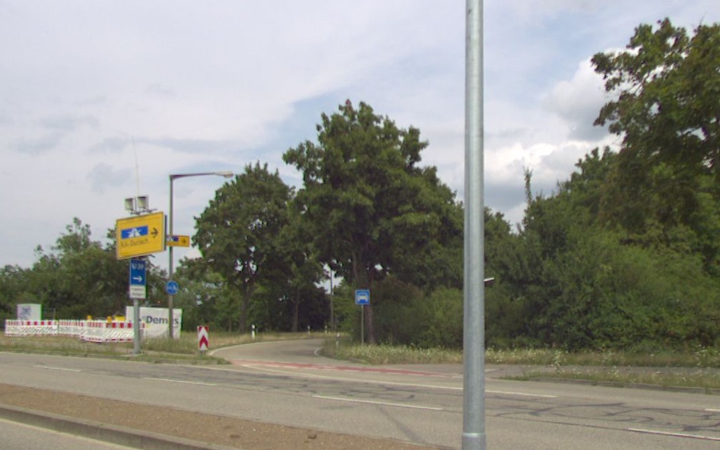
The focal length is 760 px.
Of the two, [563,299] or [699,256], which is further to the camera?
[699,256]

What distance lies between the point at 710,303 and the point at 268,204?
41399mm

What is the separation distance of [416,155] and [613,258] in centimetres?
1332

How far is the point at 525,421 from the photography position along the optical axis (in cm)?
1021

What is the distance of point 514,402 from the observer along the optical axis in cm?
1317

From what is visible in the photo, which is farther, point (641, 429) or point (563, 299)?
point (563, 299)

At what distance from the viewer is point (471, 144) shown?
19.8 feet

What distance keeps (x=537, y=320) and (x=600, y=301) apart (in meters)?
3.30

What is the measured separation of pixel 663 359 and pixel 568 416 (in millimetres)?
15337

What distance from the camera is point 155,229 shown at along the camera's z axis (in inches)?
1047

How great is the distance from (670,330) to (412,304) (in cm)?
2040

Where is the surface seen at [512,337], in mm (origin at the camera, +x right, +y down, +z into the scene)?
(6374, 4537, 31100)

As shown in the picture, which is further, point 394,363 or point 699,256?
point 699,256

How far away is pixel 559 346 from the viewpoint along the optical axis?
27.8m

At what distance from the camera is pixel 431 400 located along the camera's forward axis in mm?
13113

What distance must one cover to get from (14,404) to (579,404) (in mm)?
8895

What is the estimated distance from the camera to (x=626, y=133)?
18030mm

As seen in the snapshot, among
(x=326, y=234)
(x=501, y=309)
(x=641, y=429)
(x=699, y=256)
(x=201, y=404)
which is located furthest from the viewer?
(x=699, y=256)

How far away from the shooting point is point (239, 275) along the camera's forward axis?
6640 centimetres

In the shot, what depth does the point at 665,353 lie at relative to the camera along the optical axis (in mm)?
24869

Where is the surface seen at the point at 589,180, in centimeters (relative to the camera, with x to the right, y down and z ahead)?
(1458, -270, 4781)

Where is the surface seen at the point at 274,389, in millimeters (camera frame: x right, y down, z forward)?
(-1725, 3237, 15202)

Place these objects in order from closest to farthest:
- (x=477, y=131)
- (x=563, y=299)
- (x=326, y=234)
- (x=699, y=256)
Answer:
(x=477, y=131) < (x=563, y=299) < (x=326, y=234) < (x=699, y=256)
